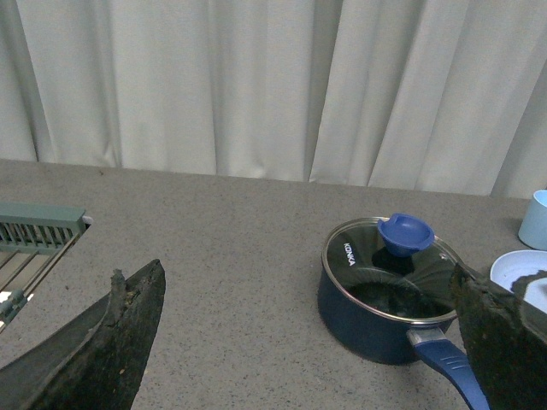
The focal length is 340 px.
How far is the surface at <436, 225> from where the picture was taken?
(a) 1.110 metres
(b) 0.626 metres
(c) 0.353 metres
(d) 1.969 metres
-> (b)
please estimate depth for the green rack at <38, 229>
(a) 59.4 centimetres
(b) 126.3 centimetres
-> (a)
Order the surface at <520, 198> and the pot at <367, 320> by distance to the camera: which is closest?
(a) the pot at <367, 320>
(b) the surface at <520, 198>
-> (a)
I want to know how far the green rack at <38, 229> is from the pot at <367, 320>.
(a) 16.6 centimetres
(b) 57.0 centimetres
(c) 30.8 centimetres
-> (b)
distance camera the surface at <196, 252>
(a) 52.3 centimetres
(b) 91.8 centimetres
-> (a)
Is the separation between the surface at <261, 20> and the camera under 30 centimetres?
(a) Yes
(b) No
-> (b)
